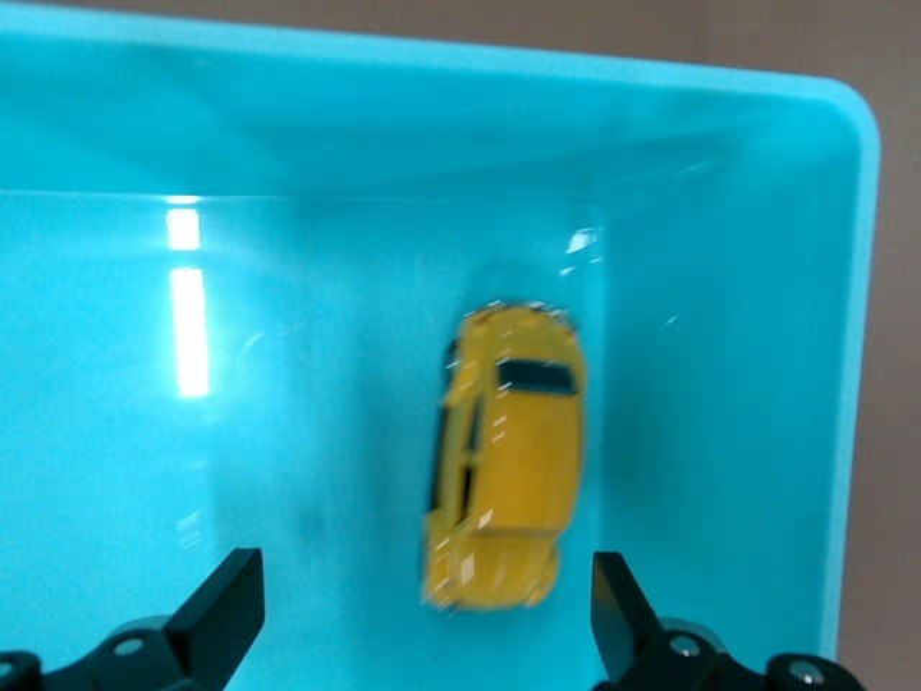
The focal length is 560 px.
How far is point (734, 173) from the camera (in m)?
0.140
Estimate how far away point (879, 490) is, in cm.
25.4
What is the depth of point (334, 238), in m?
0.185
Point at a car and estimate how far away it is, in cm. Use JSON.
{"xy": [513, 418], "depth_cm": 16.8}
